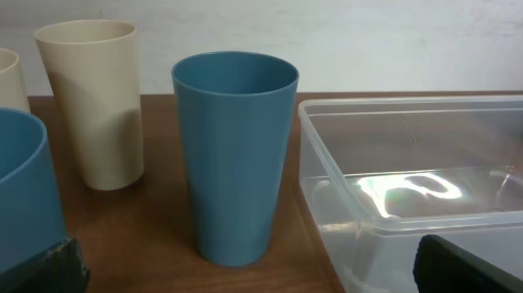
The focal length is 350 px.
Input: closer to camera: the blue cup at (235, 85) or the container at (421, 166)?
Output: The blue cup
Input: Before I pick it up, is the blue cup at (235, 85) wider than 3 cm? (yes/no)
Output: Yes
Input: Figure out the length of the blue cup at (235, 85).
Output: 17.9 cm
